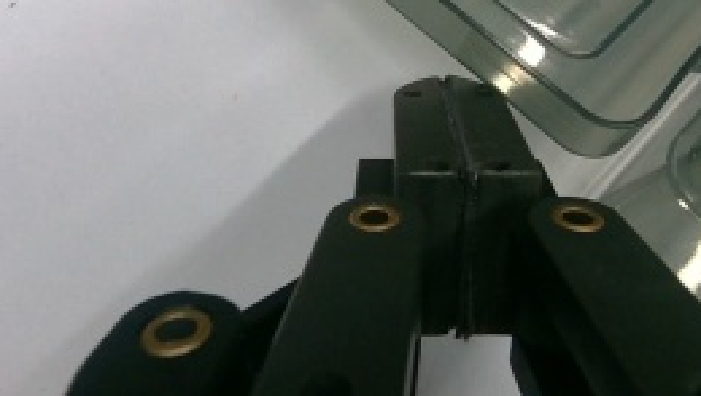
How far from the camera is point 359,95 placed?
113 mm

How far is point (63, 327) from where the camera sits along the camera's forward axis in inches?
3.92

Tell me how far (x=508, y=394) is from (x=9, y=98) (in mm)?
102

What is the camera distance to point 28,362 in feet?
0.322

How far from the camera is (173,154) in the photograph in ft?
0.353

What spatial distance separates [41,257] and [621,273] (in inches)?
3.52

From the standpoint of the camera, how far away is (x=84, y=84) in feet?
0.359

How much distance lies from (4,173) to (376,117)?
0.065 m

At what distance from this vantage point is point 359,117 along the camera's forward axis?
11.2cm

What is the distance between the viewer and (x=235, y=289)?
0.337 ft

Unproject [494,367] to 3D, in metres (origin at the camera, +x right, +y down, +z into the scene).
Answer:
(0.025, 0.030, 0.103)

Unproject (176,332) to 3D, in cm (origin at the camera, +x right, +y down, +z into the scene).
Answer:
(-1.8, 1.4, 6.4)

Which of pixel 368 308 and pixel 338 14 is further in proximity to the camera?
pixel 338 14

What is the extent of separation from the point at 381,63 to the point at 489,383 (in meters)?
0.063

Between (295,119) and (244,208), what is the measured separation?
1.9 cm

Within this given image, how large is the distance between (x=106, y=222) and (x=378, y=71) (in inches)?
2.22

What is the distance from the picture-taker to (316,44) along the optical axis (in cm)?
11.5

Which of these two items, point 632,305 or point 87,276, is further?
point 87,276

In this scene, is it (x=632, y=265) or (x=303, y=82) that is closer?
(x=632, y=265)

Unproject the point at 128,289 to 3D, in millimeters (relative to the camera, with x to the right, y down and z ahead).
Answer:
(-36, 15, 102)

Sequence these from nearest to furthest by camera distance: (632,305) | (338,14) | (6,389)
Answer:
(632,305) → (6,389) → (338,14)

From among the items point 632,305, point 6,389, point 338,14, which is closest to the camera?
point 632,305

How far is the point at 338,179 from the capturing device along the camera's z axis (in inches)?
4.29
